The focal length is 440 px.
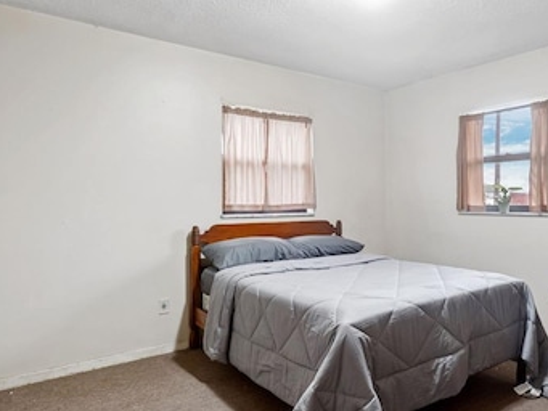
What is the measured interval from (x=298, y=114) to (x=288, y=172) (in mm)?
591

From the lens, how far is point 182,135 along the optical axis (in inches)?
153

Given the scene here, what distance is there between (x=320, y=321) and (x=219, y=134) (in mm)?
2332

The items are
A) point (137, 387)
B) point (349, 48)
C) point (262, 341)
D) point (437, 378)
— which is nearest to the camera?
point (437, 378)

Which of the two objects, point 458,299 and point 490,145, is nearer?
point 458,299

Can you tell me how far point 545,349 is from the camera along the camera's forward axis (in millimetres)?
2436

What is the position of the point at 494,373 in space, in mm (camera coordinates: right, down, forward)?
(1523, 1171, 2802)

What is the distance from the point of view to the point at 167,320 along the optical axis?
3.81 m

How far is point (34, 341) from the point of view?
11.0 ft

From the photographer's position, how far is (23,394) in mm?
3159

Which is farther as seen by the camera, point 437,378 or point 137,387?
point 137,387

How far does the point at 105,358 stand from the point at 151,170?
4.71 ft

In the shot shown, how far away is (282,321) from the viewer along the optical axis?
7.92ft

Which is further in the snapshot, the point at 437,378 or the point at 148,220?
the point at 148,220

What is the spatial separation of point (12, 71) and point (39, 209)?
36.6 inches

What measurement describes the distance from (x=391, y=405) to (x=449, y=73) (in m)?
3.36

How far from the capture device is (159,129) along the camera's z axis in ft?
12.4

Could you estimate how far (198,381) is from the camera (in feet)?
10.2

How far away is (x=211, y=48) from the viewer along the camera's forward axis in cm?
392

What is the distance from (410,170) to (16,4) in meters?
3.53

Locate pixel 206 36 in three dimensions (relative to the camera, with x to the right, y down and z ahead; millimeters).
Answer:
(-490, -1331, 3616)

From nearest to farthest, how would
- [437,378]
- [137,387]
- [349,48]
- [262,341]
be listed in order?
1. [437,378]
2. [262,341]
3. [137,387]
4. [349,48]

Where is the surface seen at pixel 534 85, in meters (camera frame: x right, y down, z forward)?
(2.22, -1.03, 3.36)
